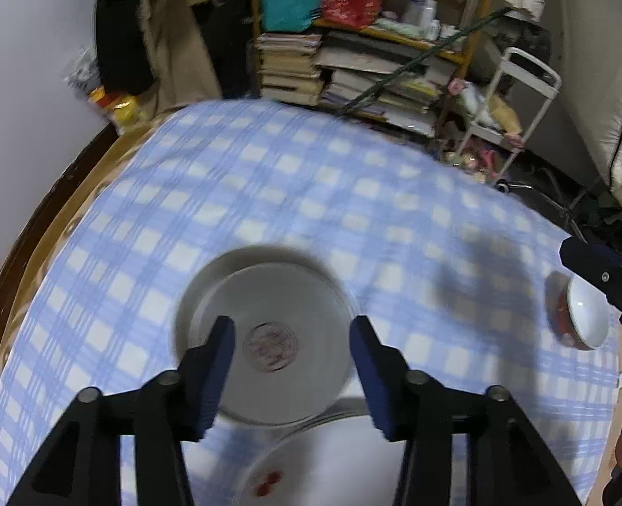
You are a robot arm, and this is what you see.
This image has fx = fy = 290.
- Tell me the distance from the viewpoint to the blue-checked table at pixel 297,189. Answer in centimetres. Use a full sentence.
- Measured from the camera, the blue-checked table at pixel 297,189 is 32.4 centimetres away.
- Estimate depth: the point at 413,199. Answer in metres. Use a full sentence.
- The depth of the point at 413,199 is 0.329 metres.
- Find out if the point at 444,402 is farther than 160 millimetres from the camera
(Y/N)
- N
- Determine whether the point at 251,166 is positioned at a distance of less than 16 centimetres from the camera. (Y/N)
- N
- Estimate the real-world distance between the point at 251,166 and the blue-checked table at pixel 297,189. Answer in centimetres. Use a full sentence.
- The point at 251,166 and the blue-checked table at pixel 297,189 sit about 6.7 centimetres from each other.
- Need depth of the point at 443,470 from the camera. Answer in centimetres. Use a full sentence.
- The estimated depth of the point at 443,470 from the camera is 4.3 centimetres.
